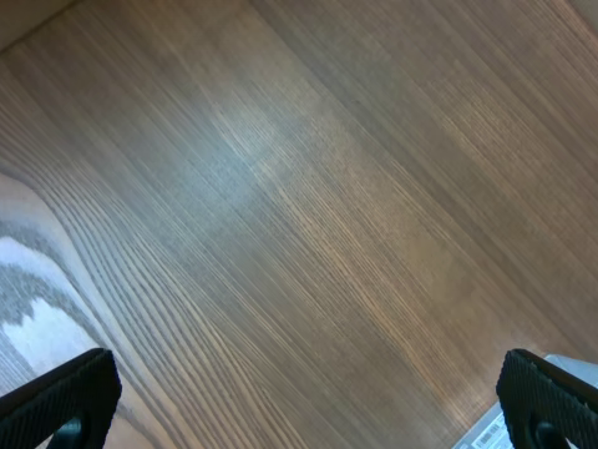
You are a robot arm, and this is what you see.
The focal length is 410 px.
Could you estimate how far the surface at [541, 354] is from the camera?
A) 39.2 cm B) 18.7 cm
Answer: A
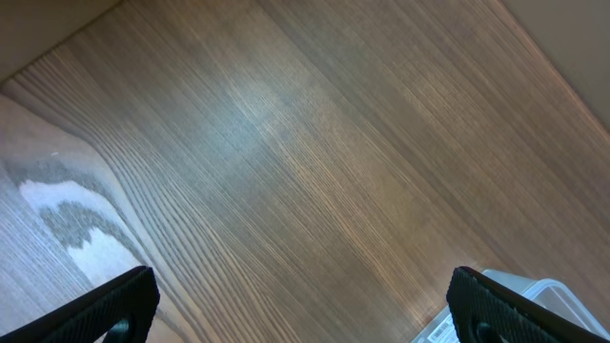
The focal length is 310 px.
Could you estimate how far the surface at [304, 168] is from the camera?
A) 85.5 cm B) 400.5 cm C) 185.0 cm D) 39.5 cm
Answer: D
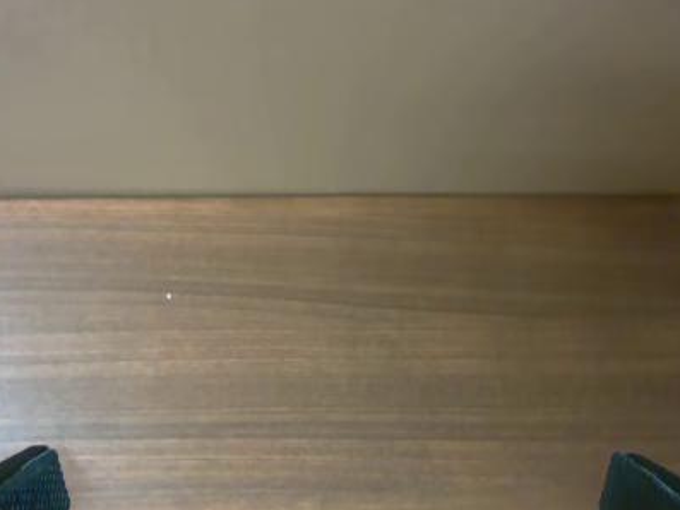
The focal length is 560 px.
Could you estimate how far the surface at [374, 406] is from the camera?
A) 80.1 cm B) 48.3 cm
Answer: B
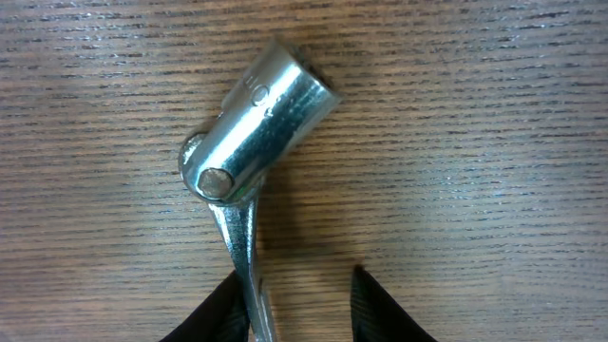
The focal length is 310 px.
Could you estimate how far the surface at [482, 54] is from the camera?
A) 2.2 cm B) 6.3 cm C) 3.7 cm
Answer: B
